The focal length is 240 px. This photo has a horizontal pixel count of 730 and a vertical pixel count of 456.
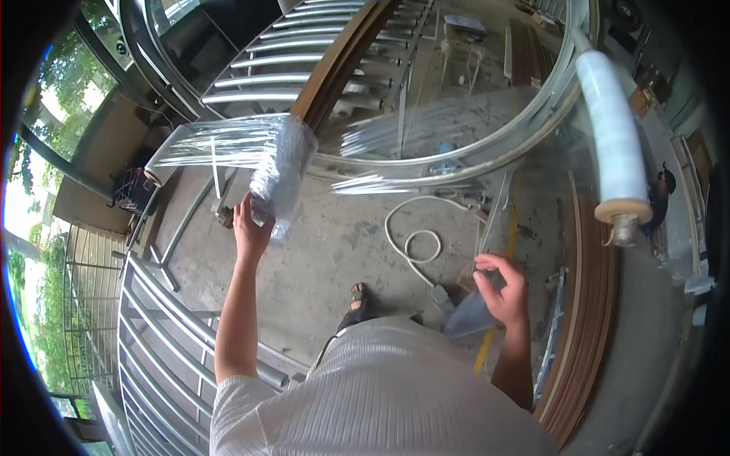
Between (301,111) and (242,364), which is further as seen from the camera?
(301,111)

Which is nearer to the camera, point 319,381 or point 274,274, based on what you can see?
point 319,381

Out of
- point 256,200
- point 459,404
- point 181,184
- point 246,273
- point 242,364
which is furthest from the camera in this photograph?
point 181,184

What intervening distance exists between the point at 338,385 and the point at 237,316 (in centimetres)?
24.6

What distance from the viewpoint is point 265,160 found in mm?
510

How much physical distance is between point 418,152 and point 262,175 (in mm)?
1412

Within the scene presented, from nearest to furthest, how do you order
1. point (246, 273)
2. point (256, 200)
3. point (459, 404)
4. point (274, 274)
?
point (459, 404) → point (246, 273) → point (256, 200) → point (274, 274)

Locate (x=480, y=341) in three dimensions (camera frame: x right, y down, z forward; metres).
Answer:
(0.758, 0.782, 1.281)

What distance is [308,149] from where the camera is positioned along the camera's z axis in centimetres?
57.6

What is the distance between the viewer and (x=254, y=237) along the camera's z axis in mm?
449

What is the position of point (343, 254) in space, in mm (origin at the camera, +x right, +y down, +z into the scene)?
(-154, 201, 1529)

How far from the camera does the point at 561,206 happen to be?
4.576 ft

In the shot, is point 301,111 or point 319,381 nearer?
point 319,381

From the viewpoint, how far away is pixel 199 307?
1.556m

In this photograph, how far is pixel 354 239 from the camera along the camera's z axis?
155.1 centimetres

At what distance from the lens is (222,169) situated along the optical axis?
1484 millimetres

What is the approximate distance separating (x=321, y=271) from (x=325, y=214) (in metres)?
0.398

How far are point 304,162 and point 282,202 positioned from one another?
0.121 meters

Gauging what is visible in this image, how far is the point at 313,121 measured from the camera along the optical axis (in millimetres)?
580

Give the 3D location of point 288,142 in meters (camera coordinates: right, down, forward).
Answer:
(-0.186, -0.194, 0.515)

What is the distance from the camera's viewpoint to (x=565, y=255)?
127.8 cm

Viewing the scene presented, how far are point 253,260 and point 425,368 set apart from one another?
1.212 ft

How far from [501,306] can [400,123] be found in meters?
1.018
